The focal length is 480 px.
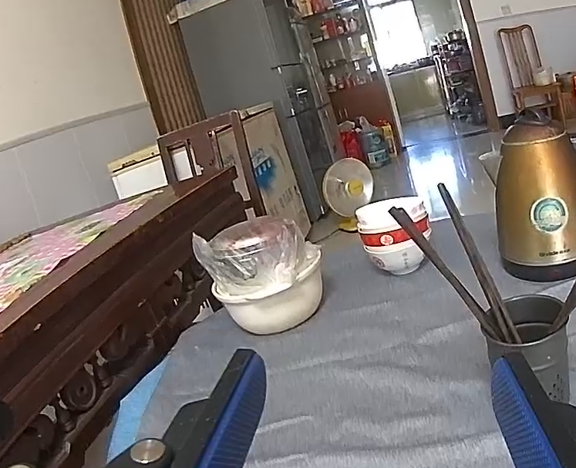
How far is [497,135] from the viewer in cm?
421.2

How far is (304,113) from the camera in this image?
3.326 metres

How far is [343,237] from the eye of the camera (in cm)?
283.0

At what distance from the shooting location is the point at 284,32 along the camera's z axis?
3306 mm

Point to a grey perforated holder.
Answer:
(528, 345)

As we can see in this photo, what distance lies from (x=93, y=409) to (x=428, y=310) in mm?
504

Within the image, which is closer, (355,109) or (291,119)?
(291,119)

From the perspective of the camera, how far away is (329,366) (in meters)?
0.585

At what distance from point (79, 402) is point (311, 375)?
33.8 centimetres

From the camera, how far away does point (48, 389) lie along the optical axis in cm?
54.5

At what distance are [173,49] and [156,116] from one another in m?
0.623

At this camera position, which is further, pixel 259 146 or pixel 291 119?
pixel 291 119

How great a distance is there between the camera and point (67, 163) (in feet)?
6.418

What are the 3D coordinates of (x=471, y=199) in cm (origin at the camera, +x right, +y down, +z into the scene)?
(114.7, -22.0, 281.8)

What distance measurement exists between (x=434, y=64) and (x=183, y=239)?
4.523 meters

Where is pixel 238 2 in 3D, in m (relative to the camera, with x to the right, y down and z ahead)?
(-0.378, -1.523, 2.885)

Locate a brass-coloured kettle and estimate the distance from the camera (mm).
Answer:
(550, 196), 545 mm

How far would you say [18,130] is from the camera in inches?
66.80

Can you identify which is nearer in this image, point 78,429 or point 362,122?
point 78,429
